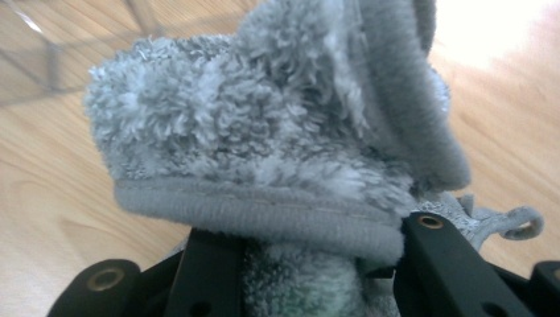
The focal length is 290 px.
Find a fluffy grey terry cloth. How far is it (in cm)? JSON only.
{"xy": [272, 136], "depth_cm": 6.7}
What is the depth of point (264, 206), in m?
0.064
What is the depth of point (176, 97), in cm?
7.0
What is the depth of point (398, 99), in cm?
6.2
